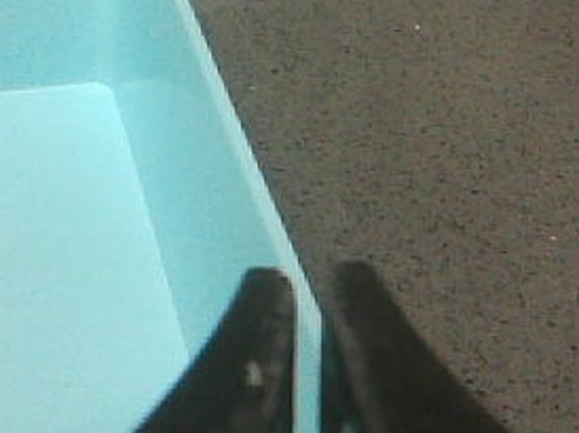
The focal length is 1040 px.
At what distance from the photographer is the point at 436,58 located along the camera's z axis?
508mm

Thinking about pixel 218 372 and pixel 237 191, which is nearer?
pixel 218 372

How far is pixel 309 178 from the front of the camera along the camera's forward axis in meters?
0.431

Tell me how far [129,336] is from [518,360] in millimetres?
135

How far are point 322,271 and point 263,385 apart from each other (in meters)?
0.306

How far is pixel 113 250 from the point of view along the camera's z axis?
383 millimetres

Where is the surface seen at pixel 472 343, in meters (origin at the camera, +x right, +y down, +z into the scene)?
(0.065, 0.044, 0.376)

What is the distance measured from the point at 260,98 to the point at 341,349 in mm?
378

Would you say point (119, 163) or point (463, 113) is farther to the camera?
point (463, 113)

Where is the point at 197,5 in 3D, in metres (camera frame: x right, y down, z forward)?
(-0.047, -0.107, 0.522)

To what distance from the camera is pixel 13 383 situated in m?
0.341

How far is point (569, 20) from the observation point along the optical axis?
548 millimetres

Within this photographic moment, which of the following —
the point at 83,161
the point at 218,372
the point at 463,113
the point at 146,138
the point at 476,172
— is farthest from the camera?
the point at 463,113

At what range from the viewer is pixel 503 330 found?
0.381 meters

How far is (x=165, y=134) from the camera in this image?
35.6cm

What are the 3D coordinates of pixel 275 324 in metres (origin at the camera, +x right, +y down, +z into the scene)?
(-0.001, 0.010, 0.099)

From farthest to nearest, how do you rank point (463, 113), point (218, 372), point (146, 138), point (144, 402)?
point (463, 113) > point (146, 138) > point (144, 402) > point (218, 372)

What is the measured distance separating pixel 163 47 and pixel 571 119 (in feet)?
0.722

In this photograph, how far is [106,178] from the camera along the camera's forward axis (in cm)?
41.1

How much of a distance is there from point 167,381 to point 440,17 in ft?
0.900

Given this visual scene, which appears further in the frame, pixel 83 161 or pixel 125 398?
pixel 83 161

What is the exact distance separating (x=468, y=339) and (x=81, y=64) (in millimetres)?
199

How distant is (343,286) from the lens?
0.110m
